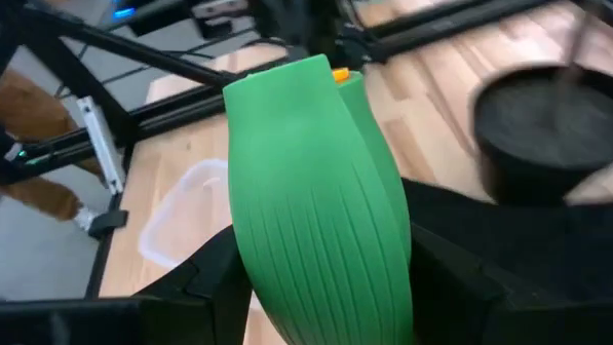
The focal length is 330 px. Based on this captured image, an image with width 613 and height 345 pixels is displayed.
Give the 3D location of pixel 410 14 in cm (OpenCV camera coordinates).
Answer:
(16.9, -25.6, 54.1)

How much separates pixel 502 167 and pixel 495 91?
7.8cm

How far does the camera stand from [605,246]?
27.3cm

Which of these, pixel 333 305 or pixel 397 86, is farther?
pixel 397 86

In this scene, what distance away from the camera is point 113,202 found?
499 mm

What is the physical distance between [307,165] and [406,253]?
0.098 feet

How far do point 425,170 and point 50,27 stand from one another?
50.7cm

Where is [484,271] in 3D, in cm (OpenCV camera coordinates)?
(3.7, 2.1, 7.0)

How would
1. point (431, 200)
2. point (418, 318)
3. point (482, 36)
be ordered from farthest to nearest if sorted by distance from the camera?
point (482, 36) > point (431, 200) > point (418, 318)

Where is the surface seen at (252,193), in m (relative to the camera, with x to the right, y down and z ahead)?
(-0.012, 0.005, 0.073)

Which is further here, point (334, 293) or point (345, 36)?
point (345, 36)

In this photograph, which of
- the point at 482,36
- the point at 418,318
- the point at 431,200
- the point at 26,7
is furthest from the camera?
the point at 482,36

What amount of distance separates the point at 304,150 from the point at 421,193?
0.989 ft

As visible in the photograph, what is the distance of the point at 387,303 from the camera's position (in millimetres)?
72

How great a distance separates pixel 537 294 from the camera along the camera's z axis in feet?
0.20

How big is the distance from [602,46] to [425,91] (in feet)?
0.71

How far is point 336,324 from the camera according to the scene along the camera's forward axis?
0.07 m

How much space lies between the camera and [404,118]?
0.44 meters

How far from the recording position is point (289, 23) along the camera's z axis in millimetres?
266

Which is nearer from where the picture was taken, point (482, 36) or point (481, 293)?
point (481, 293)

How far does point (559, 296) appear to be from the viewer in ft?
0.88

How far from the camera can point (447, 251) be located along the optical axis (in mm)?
81

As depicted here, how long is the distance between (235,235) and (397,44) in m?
0.51
